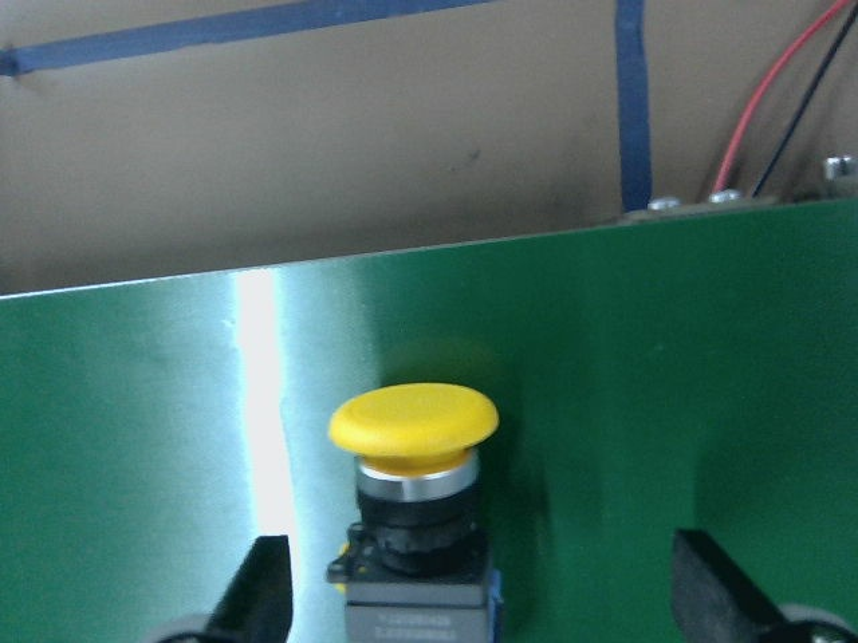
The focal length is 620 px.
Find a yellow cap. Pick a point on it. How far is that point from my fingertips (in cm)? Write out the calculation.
Where the fingertips would meet: pixel (477, 545), depth ~ 16.0 cm
Yellow cap: pixel (409, 429), depth ~ 14.4 cm
Ahead = object depth - fingertip depth = 14.4 - 16.0 = -1.6 cm
Right of the fingertips ~ -1.7 cm
Down from the fingertips ~ -3.3 cm
Straight-line distance = sqrt(ahead**2 + right**2 + down**2) = sqrt((-1.6)**2 + (-1.7)**2 + (-3.3)**2) = 4.0 cm
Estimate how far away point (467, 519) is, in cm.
15.3
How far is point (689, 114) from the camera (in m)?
0.21
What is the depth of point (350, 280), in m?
0.17
